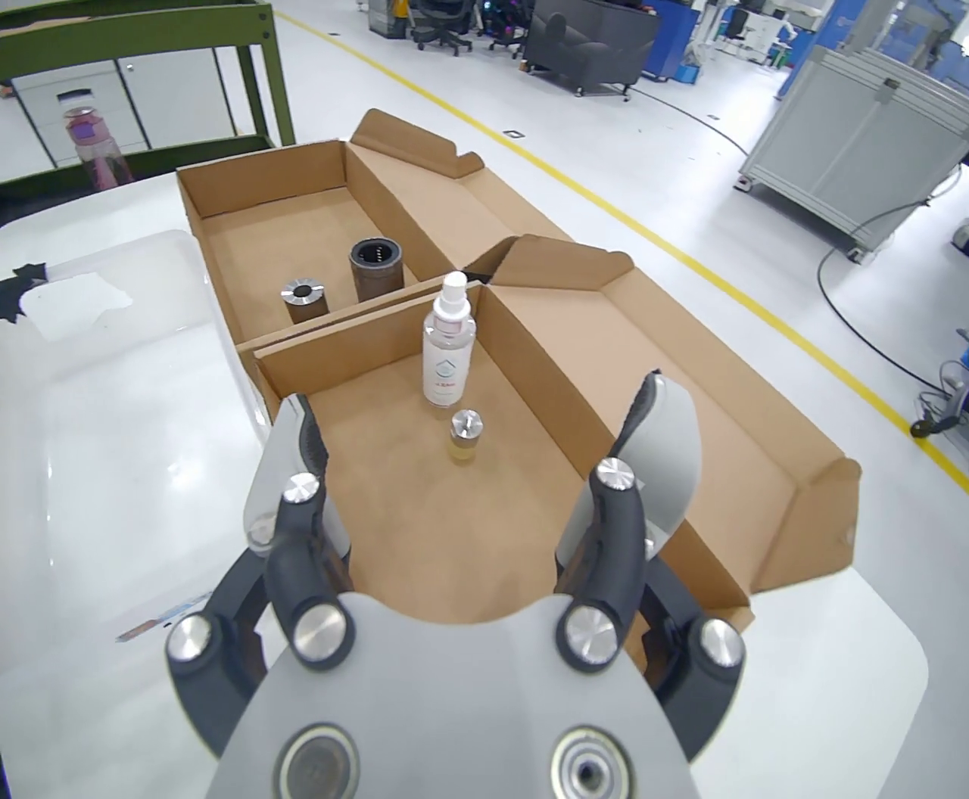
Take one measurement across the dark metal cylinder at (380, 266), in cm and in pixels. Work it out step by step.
Real size: about 4.8 cm
Endpoints: (352, 272), (402, 262)
Size in pixels = sqrt((402 - 352)^2 + (272 - 262)^2) = 51 px
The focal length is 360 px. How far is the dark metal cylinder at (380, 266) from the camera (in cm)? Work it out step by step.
Depth = focal length * real size / size in pixels = 360 * 4.8 / 51 = 33.9 cm
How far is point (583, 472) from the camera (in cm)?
32.2
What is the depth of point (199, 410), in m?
0.32
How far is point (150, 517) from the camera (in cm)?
27.0
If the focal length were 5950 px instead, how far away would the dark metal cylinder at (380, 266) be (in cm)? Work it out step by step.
Depth = focal length * real size / size in pixels = 5950 * 4.8 / 51 = 560.0 cm
